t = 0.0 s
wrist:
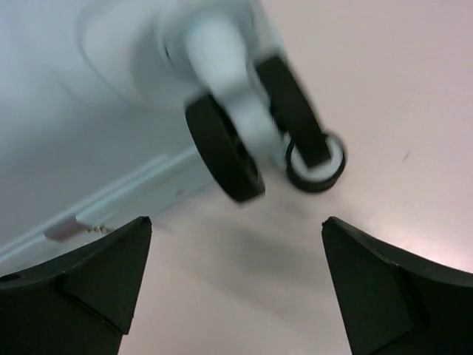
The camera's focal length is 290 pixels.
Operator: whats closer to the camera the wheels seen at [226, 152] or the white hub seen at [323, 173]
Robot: The wheels.
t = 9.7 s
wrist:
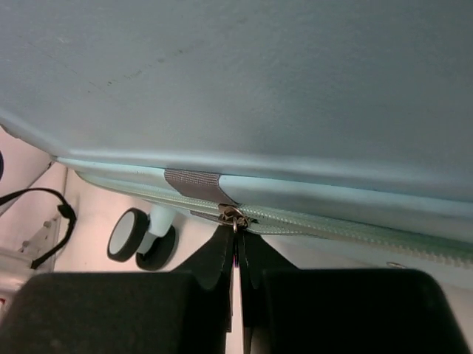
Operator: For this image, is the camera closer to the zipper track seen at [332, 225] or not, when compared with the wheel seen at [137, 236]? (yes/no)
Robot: Yes.
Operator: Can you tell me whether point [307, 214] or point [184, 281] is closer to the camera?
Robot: Point [184, 281].
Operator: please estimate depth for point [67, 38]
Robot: ~6.6 centimetres.
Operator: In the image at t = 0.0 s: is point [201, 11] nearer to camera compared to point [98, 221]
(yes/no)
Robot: Yes.
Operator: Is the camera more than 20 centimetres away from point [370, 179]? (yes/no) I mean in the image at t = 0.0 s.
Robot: Yes.
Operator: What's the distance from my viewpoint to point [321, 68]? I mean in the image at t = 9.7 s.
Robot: ~4.6 centimetres.
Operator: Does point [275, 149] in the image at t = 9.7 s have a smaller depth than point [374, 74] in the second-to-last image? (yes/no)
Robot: Yes.
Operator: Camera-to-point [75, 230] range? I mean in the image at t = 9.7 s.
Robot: ~45.6 centimetres.
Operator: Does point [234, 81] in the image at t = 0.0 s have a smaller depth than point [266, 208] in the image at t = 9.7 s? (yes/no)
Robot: No.
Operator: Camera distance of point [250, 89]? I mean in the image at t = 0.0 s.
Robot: ~12.9 centimetres.
